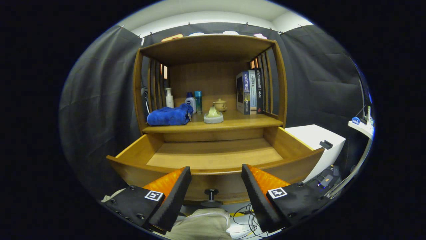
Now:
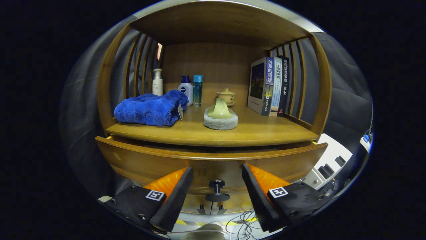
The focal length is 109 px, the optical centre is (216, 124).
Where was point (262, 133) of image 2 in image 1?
[237, 123]
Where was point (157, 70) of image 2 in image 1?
[168, 89]
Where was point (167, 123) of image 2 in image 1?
[183, 122]
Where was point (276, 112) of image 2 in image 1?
[255, 111]
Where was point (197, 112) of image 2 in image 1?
[200, 117]
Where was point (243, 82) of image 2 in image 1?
[232, 91]
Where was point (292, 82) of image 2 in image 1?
[264, 87]
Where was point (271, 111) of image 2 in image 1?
[251, 111]
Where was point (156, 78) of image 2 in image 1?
[168, 95]
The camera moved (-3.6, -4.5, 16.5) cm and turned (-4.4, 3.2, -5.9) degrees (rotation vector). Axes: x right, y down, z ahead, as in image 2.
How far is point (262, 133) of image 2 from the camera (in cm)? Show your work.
In image 1: (237, 123)
Lens distortion: small
Corrected for the turn = (237, 123) rotated by (4.4, -3.2, 5.9) degrees = (231, 117)
Disparity in x = 231 - 262 = -31 px
Pixels from centre = 231 - 216 = 15 px
Depth = (focal length * move right - pixels from centre * move ahead) / disparity = (109 * (-3.6) - 15 * 16.5) / (-31) = (-392.4 - 247.5) / (-31) = -639.9 / (-31) = 20.6 cm
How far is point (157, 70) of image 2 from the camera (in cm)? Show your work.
In image 1: (168, 89)
Lens distortion: too large to triangulate
Depth by eye: about 32.4 cm
